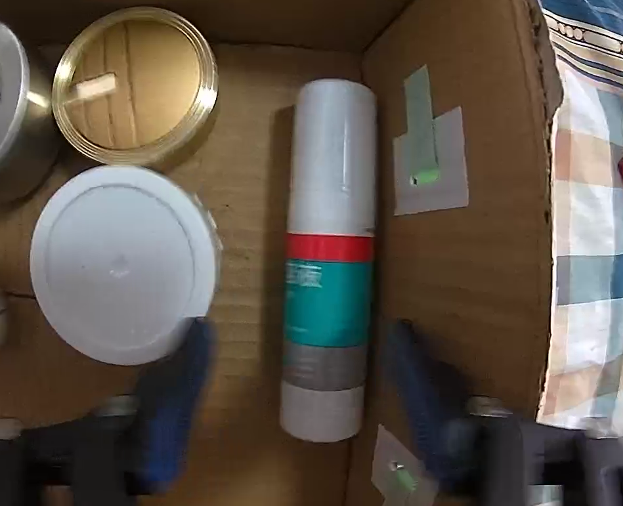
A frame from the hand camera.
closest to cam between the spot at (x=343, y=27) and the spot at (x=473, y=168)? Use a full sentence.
For the spot at (x=343, y=27) versus the spot at (x=473, y=168), closer to the camera is the spot at (x=473, y=168).

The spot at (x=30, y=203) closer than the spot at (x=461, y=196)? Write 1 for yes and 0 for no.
0

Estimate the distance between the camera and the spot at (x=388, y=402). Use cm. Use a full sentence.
The picture puts the spot at (x=388, y=402) at a depth of 14.3 cm.

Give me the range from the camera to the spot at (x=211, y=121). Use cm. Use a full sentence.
The spot at (x=211, y=121) has a depth from the camera of 14.6 cm.

